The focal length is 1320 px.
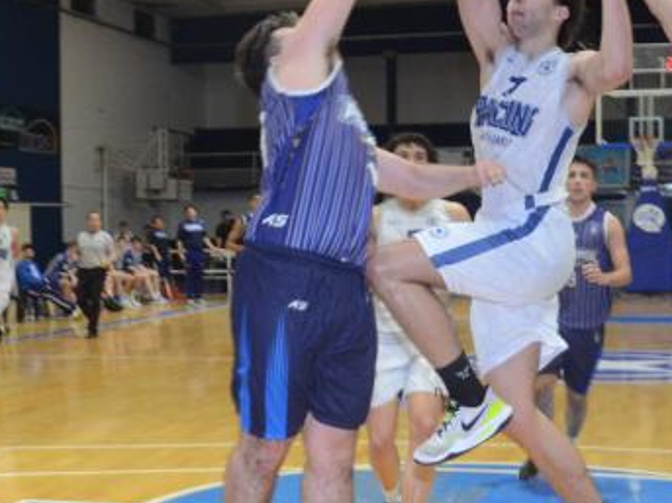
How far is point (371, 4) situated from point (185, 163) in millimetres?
6039

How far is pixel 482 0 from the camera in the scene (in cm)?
471

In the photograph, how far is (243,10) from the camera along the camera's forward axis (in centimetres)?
3173

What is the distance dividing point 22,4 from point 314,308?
928 inches

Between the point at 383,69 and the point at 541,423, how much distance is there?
29.8 m

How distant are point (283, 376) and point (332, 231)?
44 centimetres

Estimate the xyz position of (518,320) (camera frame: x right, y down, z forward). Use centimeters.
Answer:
(63, 24, 463)

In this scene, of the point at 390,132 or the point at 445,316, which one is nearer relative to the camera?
the point at 445,316

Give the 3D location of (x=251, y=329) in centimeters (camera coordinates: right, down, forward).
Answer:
(-24, 22, 374)

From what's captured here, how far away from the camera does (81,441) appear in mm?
9185

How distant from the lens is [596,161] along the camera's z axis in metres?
25.6

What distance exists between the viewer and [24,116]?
26.0 metres

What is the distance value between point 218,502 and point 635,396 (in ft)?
17.8

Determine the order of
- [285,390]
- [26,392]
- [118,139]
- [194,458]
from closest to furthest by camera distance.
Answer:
1. [285,390]
2. [194,458]
3. [26,392]
4. [118,139]

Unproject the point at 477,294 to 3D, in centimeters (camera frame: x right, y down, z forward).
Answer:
(48, 15, 449)

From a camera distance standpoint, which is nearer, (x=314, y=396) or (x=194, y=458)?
(x=314, y=396)

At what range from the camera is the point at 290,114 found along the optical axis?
373 centimetres

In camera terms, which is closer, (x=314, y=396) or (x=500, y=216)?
(x=314, y=396)

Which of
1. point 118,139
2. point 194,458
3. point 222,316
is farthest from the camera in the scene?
point 118,139

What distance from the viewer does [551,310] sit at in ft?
16.6

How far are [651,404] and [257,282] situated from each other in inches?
310

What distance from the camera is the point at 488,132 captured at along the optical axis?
4.65 m

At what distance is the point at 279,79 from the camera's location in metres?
3.74
